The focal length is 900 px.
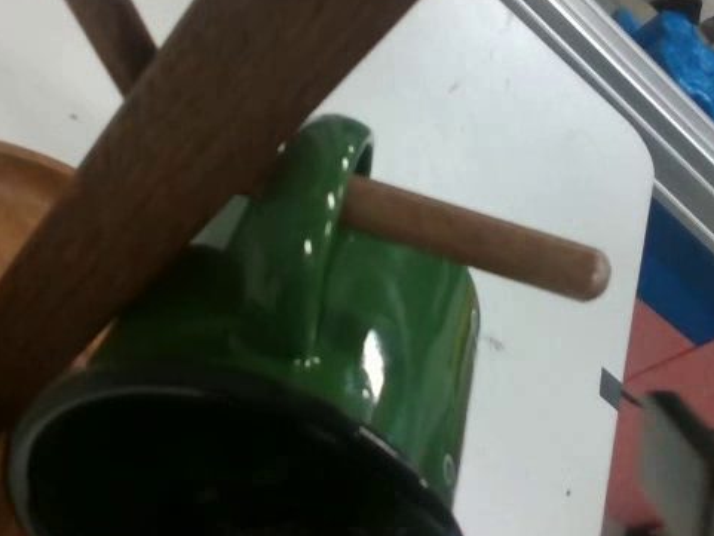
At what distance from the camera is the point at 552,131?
1.656ft

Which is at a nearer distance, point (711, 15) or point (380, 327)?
point (380, 327)

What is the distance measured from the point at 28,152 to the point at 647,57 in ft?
1.953

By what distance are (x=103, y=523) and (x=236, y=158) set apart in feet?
0.305

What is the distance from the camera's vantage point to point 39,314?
0.188m

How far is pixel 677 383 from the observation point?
1024mm

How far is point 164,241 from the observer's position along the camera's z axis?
0.524ft

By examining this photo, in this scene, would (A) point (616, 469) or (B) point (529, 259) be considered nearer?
(B) point (529, 259)

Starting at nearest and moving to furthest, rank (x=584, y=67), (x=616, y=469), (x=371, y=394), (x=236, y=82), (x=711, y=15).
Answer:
(x=236, y=82) < (x=371, y=394) < (x=584, y=67) < (x=616, y=469) < (x=711, y=15)

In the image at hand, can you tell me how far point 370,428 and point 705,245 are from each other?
72.0cm

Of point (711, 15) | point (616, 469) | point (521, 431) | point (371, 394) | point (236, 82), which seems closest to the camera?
point (236, 82)

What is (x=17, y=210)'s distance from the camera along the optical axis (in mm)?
275

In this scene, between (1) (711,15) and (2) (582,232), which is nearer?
(2) (582,232)

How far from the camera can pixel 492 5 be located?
1.741 ft

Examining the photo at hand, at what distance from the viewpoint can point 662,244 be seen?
0.867m

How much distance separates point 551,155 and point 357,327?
1.180 feet

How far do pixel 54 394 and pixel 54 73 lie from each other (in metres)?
0.195

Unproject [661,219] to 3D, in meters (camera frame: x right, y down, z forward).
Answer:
(0.281, -0.045, 0.838)

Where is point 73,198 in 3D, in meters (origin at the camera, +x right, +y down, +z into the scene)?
(-0.051, -0.012, 0.160)

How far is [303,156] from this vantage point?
5.91 inches

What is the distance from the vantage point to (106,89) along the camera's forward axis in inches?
12.94

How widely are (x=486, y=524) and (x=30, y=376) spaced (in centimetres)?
19.5

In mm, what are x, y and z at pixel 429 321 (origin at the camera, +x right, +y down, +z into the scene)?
(14, 10, 172)
